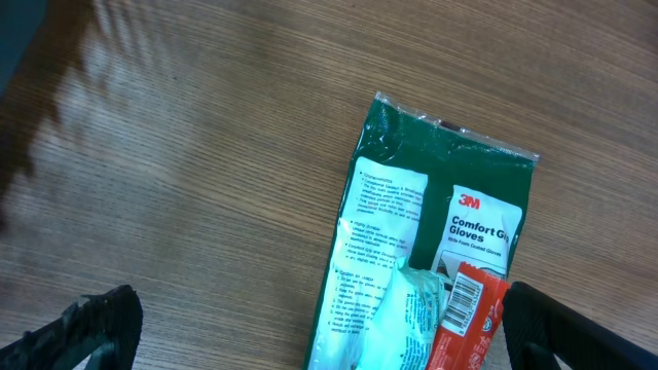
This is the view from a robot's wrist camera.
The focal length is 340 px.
Q1. In the approach direction, what's the distance between the fingertips and the red tube-like pack? Tell me briefly.
A1. Approximately 0.066 meters.

Q2. Estimate the straight-line distance from the gripper tips to the green packet. Tell me briefly.
A2. Looks like 0.154 meters.

Q3. how far to strafe and how far to raise or lower to aim at the red tube-like pack
Answer in a sentence.
A3. That's 0.083 meters right and 0.075 meters down.

